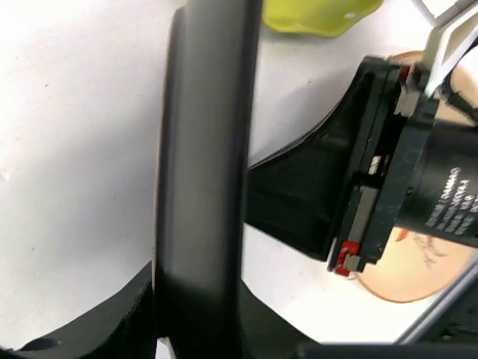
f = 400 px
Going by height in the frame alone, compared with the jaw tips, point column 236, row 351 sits lower.
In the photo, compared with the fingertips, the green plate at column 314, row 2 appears higher.
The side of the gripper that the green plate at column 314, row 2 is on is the right.
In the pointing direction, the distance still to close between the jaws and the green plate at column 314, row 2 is 204 mm.
